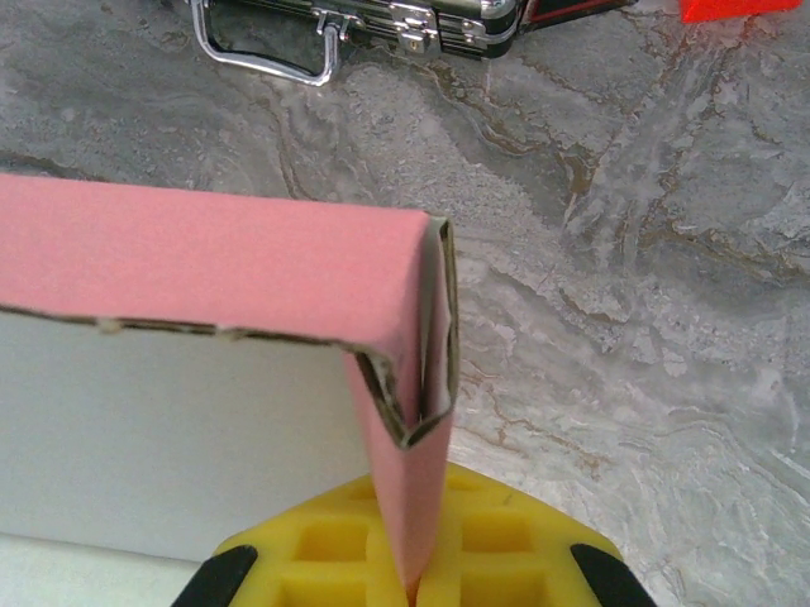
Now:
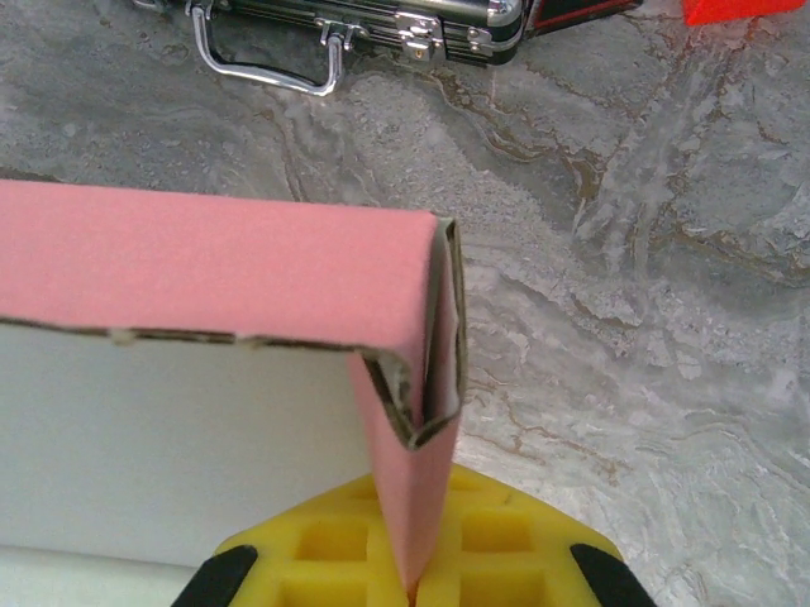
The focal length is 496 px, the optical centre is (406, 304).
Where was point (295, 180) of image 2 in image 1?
[289, 169]
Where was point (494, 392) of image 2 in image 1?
[480, 385]
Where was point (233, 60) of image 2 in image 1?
[231, 48]
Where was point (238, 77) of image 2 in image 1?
[236, 66]
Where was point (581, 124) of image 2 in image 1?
[574, 119]
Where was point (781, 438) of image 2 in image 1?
[764, 437]
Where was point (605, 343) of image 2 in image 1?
[592, 338]
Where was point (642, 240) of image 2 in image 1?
[631, 237]
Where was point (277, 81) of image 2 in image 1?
[274, 70]
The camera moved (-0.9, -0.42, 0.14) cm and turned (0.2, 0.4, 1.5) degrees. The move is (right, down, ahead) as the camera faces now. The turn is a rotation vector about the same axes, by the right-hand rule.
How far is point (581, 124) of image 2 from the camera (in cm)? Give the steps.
Match in image 1: (574, 119)
Lens distortion: small
Corrected for the turn = (574, 119) rotated by (-0.2, -0.4, -1.5) degrees = (565, 117)
Disparity in x = 565 − 581 = -16 px
Pixels from centre = 565 − 406 = 159 px
Depth = (focal length × move right − pixels from centre × move ahead) / disparity = (496 × (-0.9) − 159 × 0.14) / (-16) = (-446.4 − 22.26) / (-16) = -468.66 / (-16) = 29.3 cm
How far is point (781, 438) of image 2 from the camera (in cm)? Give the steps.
Match in image 1: (764, 437)
Lens distortion: small
Corrected for the turn = (764, 437) rotated by (-0.2, -0.4, -1.5) degrees = (762, 429)
Disparity in x = 762 − 781 = -19 px
Pixels from centre = 762 − 406 = 356 px
Depth = (focal length × move right − pixels from centre × move ahead) / disparity = (496 × (-0.9) − 356 × 0.14) / (-19) = (-446.4 − 49.84) / (-19) = -496.24 / (-19) = 26.1 cm
